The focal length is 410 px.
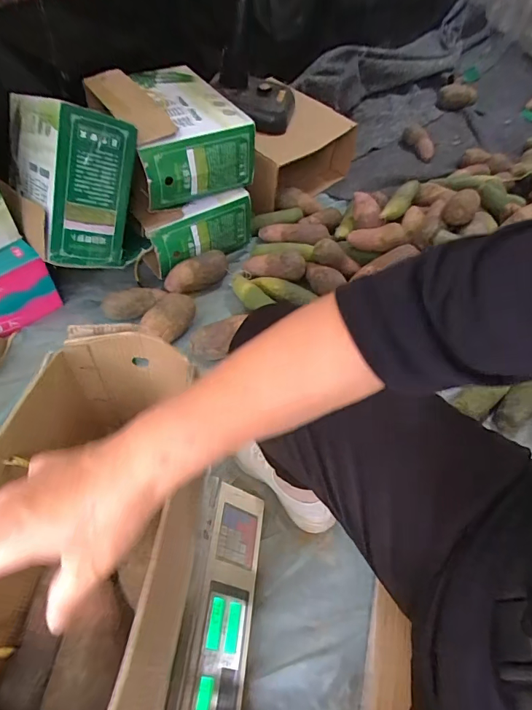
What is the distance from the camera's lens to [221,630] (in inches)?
21.28

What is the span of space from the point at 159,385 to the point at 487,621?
1.222 ft

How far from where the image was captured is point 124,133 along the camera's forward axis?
0.758 meters

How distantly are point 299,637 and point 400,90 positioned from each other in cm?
201.5

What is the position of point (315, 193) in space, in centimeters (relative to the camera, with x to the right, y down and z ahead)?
(15.9, -51.4, 132.1)

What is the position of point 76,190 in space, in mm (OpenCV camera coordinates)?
(-343, -298, 752)

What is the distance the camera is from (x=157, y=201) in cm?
88.1

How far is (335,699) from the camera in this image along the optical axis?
0.543m

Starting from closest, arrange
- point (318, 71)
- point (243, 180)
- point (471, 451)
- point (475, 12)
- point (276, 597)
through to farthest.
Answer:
point (471, 451) → point (276, 597) → point (243, 180) → point (318, 71) → point (475, 12)

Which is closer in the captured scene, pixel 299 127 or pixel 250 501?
pixel 250 501

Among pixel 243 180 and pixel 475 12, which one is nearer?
pixel 243 180

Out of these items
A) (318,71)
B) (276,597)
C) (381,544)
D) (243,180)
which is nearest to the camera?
(381,544)

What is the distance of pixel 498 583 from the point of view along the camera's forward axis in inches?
11.23

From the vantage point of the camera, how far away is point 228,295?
1.008 meters

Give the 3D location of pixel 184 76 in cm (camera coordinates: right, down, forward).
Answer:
(-19.9, -67.6, 100.8)

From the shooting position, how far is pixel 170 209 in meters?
0.915

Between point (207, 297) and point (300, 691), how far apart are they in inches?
29.74

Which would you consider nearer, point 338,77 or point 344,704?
point 344,704

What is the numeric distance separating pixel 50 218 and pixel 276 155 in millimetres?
666

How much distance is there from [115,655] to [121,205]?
74.3 cm

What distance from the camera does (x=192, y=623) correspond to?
1.668ft

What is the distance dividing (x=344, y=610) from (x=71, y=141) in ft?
2.879

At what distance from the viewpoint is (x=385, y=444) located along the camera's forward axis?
35.5 centimetres
